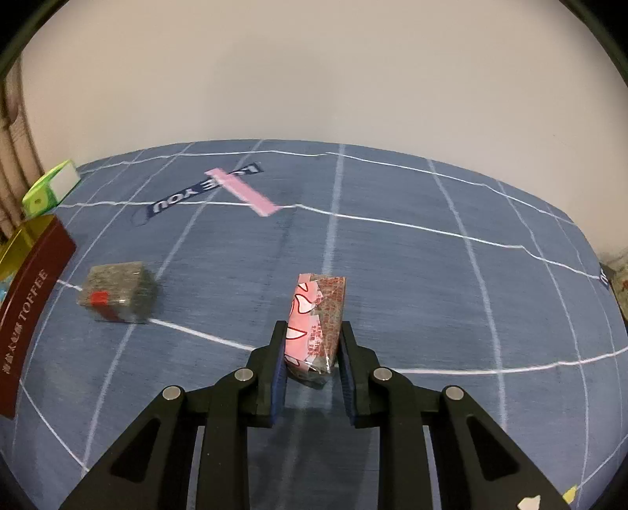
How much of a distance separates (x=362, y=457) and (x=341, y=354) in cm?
6.0

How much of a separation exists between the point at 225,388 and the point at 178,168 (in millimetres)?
317

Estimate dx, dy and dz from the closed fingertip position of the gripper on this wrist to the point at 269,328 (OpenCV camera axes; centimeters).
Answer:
(-2.7, 0.0, 0.9)

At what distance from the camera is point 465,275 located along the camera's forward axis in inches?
6.54

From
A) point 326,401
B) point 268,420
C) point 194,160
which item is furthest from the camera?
point 194,160

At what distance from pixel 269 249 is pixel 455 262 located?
0.491 feet

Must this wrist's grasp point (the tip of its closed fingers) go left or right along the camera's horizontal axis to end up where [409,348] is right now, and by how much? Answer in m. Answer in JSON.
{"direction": "right", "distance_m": 0.056}

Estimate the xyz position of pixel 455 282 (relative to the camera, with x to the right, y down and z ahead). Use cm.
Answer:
(10.8, 1.2, 16.2)

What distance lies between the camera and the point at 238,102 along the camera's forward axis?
291 mm

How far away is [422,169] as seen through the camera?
28.0 cm

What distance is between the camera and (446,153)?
0.294 metres

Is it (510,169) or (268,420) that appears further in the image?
(510,169)

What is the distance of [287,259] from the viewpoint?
173 millimetres

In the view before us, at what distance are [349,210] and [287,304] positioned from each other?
108mm

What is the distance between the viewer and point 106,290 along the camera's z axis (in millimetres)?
118

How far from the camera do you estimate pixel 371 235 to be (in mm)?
192

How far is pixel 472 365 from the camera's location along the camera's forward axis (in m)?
0.120

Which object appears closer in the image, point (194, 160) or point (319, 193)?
point (319, 193)

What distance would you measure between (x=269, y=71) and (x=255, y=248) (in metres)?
0.270

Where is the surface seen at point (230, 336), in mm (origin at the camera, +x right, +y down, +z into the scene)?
(-49, 41, 133)

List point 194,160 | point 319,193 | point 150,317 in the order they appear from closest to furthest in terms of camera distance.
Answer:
point 150,317 → point 319,193 → point 194,160

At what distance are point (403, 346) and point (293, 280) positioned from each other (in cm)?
8.2

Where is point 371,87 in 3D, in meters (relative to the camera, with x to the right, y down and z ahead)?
(0.077, -0.239, 0.252)

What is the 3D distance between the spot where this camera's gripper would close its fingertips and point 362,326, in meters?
0.030

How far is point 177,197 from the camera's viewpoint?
229 mm

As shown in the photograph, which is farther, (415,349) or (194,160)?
(194,160)

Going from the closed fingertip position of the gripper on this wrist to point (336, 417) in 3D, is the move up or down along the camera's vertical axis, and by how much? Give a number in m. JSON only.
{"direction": "down", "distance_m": 0.040}
